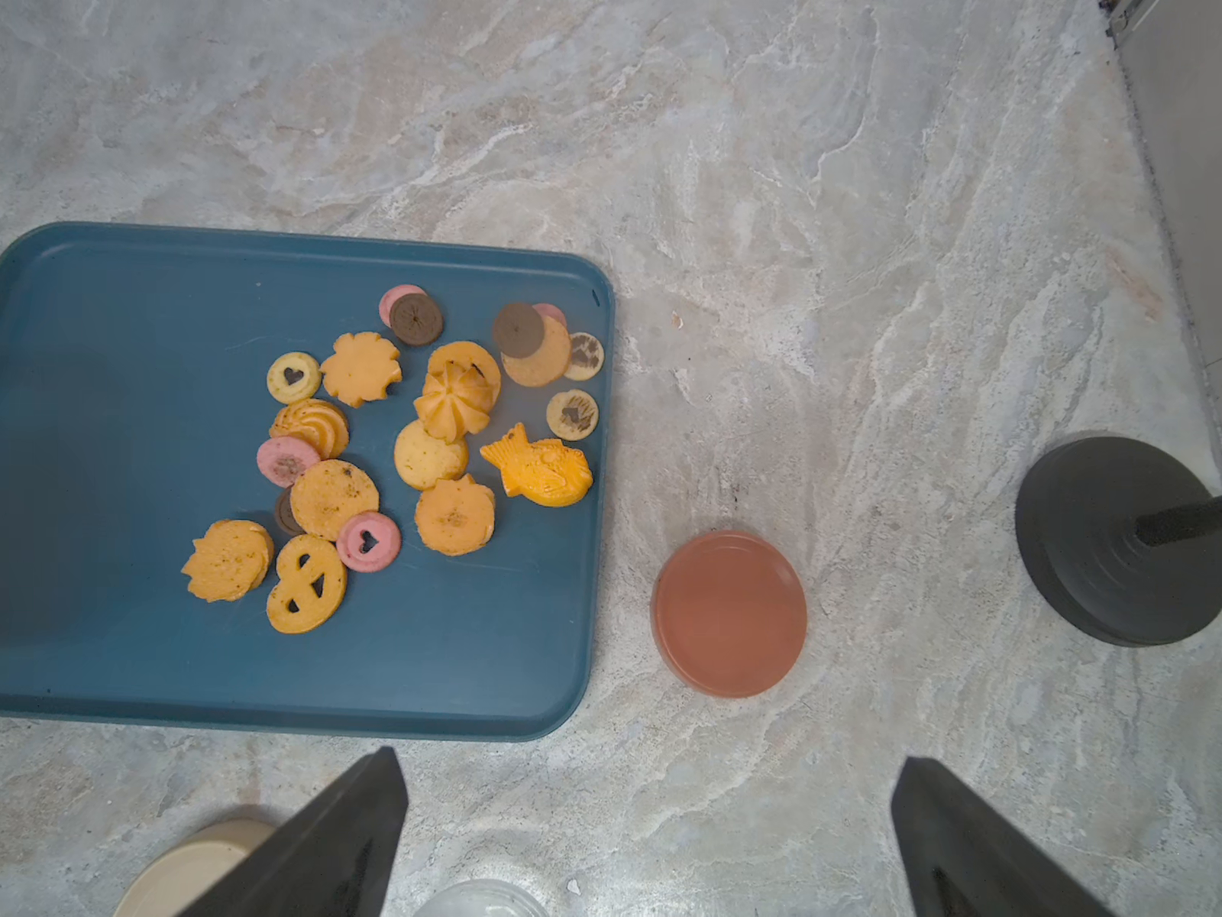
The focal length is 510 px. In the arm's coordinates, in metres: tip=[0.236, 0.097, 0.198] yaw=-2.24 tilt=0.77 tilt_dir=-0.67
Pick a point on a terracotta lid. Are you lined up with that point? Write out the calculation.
Terracotta lid: at (727, 594)
Where the gripper would land if it went straight down: (646, 703)
Gap right in the image ≈ 0.042 m
Gap up in the image ≈ 0.053 m
Image right, in the arm's axes = (cos(yaw), sin(yaw)) = (cos(-2.24), sin(-2.24)) = (-0.620, -0.784)
Image up, in the arm's axes = (-sin(yaw), cos(yaw)) = (0.784, -0.620)
Move = gap right × image right + gap up × image up = 0.042 × (-0.620, -0.784) + 0.053 × (0.784, -0.620) = (0.016, -0.066) m
Target = tip + move = (0.236, 0.097) + (0.016, -0.066) = (0.252, 0.031) m
Length of the move = √(0.016² + (-0.066)²) = 0.068 m
Lined up (within 0.02 m)? 0.068 ≥ 0.02, so no
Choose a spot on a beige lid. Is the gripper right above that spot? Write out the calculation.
Beige lid: at (188, 870)
Where the gripper would land if it went straight down: (646, 703)
Gap right in the image ≈ -0.223 m
Gap up in the image ≈ -0.072 m
Image right, in the arm's axes = (cos(yaw), sin(yaw)) = (cos(-2.24), sin(-2.24)) = (-0.620, -0.784)
Image up, in the arm's axes = (-sin(yaw), cos(yaw)) = (0.784, -0.620)
Move = gap right × image right + gap up × image up = -0.223 × (-0.620, -0.784) + (-0.072) × (0.784, -0.620) = (0.082, 0.219) m
Target = tip + move = (0.236, 0.097) + (0.082, 0.219) = (0.318, 0.316) m
Length of the move = √(0.082² + 0.219²) = 0.234 m
Lined up (within 0.02 m)? 0.234 ≥ 0.02, so no
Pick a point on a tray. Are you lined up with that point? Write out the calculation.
Tray: at (106, 409)
Where the gripper would land if it went straight down: (646, 703)
Gap right in the image ≈ -0.325 m
Gap up in the image ≈ 0.153 m
Image right, in the arm's axes = (cos(yaw), sin(yaw)) = (cos(-2.24), sin(-2.24)) = (-0.620, -0.784)
Image up, in the arm's axes = (-sin(yaw), cos(yaw)) = (0.784, -0.620)
Move = gap right × image right + gap up × image up = -0.325 × (-0.620, -0.784) + 0.153 × (0.784, -0.620) = (0.321, 0.160) m
Target = tip + move = (0.236, 0.097) + (0.321, 0.160) = (0.557, 0.257) m
Length of the move = √(0.321² + 0.160²) = 0.359 m
Lined up (within 0.02 m)? 0.359 ≥ 0.02, so no
